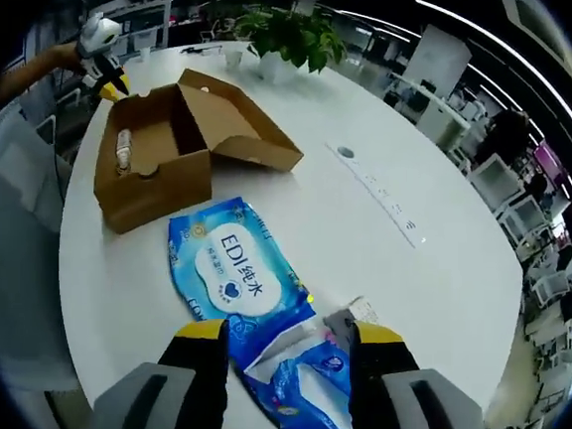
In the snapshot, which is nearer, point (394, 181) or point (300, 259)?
point (300, 259)

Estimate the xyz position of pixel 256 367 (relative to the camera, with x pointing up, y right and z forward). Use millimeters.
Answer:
(-138, -27, 152)

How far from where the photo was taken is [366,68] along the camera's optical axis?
4178mm

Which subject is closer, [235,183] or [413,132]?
[235,183]

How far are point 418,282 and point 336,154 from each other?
30.4 centimetres

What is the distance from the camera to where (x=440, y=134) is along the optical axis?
214.1cm

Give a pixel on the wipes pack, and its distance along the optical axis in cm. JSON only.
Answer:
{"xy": [242, 277], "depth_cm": 20.8}

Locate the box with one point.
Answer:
(155, 167)

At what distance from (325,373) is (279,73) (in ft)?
2.615

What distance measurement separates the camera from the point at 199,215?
0.749 feet

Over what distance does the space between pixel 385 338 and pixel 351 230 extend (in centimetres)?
25.1

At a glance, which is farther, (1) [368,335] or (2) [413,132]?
(2) [413,132]

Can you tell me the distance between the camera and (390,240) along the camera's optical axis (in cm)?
32.5

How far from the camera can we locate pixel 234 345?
0.164m

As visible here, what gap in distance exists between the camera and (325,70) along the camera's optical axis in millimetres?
995

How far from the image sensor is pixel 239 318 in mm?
187

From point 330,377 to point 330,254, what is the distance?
0.171 metres

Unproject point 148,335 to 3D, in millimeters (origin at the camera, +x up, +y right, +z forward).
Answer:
(-133, -155, 170)

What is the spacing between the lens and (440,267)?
0.315 meters
